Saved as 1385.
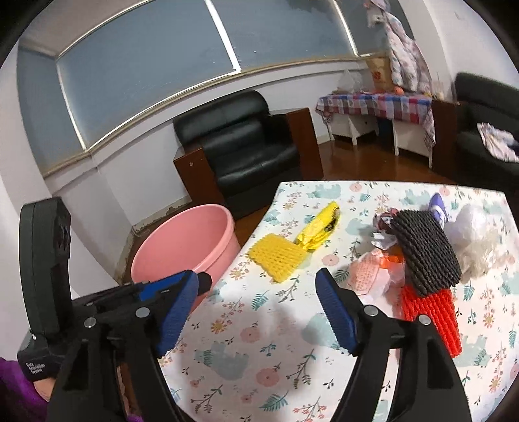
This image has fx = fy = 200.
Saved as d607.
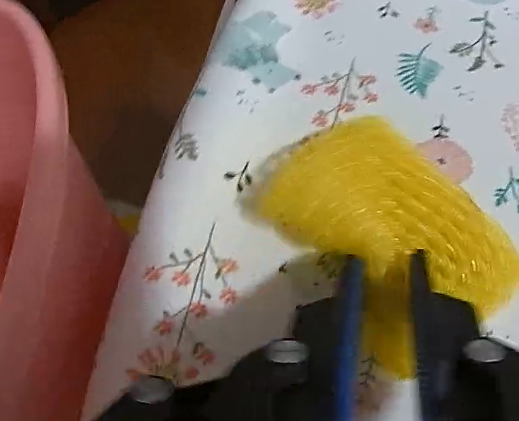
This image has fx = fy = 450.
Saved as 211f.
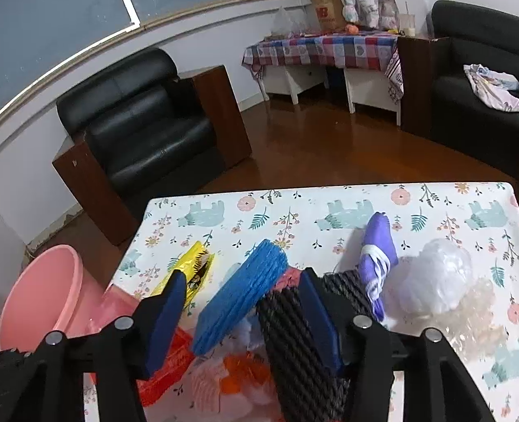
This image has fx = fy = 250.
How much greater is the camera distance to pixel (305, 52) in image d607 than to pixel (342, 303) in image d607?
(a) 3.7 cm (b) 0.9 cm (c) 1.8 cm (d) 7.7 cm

d

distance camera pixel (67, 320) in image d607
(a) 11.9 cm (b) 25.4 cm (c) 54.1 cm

a

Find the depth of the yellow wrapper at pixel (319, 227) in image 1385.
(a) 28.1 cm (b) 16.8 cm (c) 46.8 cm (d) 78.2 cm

a

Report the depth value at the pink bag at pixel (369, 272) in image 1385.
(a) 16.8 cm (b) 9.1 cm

a

